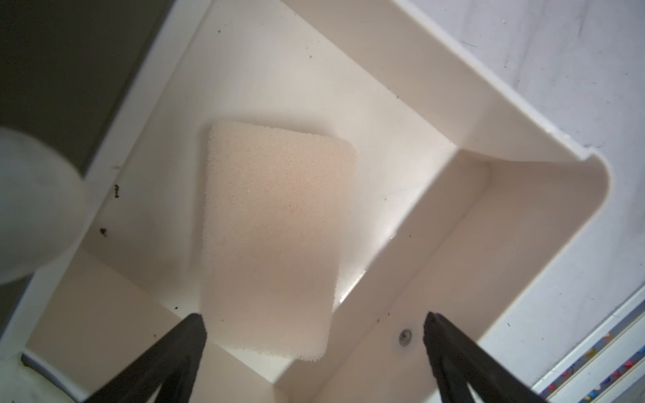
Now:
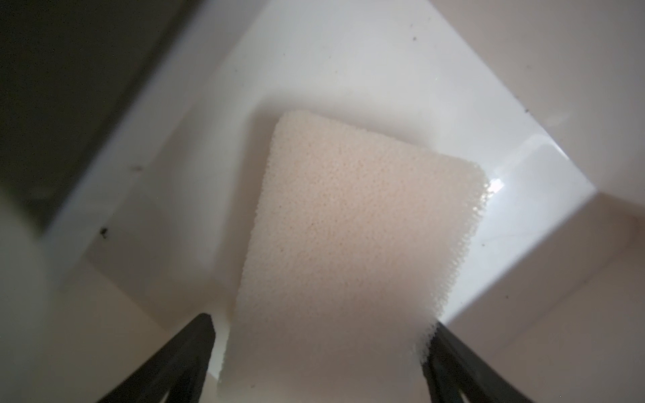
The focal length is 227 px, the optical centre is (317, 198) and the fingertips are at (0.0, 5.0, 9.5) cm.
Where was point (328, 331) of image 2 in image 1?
[268, 269]
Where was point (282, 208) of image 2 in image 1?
[222, 188]
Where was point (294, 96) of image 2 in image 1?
[231, 110]
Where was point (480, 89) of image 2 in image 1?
[362, 86]
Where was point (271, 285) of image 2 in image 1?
[223, 243]
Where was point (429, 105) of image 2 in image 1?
[327, 103]
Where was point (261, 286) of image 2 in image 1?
[217, 245]
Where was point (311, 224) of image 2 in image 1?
[244, 196]
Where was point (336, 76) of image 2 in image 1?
[259, 91]
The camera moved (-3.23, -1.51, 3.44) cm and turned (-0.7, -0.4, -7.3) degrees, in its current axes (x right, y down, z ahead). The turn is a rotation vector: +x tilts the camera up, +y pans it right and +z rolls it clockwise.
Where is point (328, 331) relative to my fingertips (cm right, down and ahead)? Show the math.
Same point in image 1: (268, 269)
Lens distortion: small
With the camera's turn undone = (268, 269) rotated by (0.7, 0.4, 7.3) degrees = (261, 259)
Disparity in y = 259 - 331 = -72 px
Pixels from centre = 259 - 198 = 61 px
Depth = (focal length * move down - pixels from centre * move ahead) / disparity = (227 * (-1.51) - 61 * 3.44) / (-72) = (-342.77 - 209.84) / (-72) = -552.61 / (-72) = 7.7 cm
Right of the camera: about 0.4 cm
Down from the camera: about 4.2 cm
Offset = (right, down, depth) - fingertips = (0.4, 4.2, 7.7) - (0.0, 5.0, 9.5) = (0.4, -0.8, -1.8) cm
Between the fingers? maybe
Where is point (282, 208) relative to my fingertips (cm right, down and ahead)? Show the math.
Same point in image 1: (222, 188)
Lens distortion: small
With the camera's turn undone = (222, 188) rotated by (0.7, 0.4, 7.3) degrees = (226, 173)
Disparity in x = 226 - 282 = -56 px
Pixels from centre = 226 - 317 = -91 px
Depth = (focal length * move right - pixels from centre * move ahead) / disparity = (227 * (-3.23) - (-91) * 3.44) / (-56) = (-733.21 - (-313.04)) / (-56) = -420.17 / (-56) = 7.5 cm
Right of the camera = (x - centre x) * depth / focal length = (282 - 317) * 7.5 / 227 = -1.2 cm
Down from the camera = (y - centre y) * depth / focal length = (208 - 198) * 7.5 / 227 = 0.3 cm
Offset = (right, down, depth) - fingertips = (-1.2, 0.3, 7.5) - (0.0, 5.0, 9.5) = (-1.2, -4.7, -2.0) cm
Between the fingers? no
